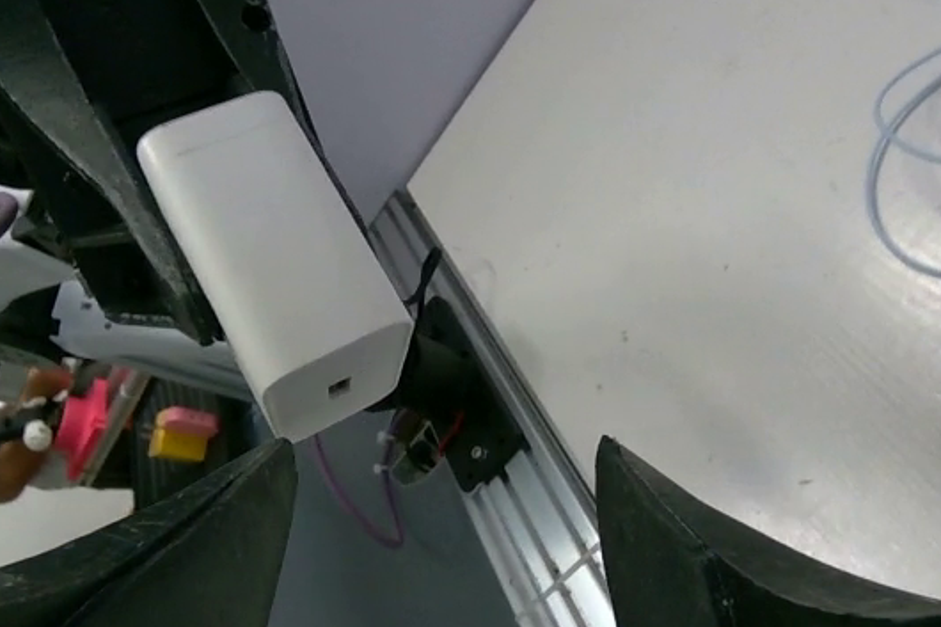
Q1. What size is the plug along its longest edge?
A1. around 6.8 cm

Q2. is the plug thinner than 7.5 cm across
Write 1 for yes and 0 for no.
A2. 1

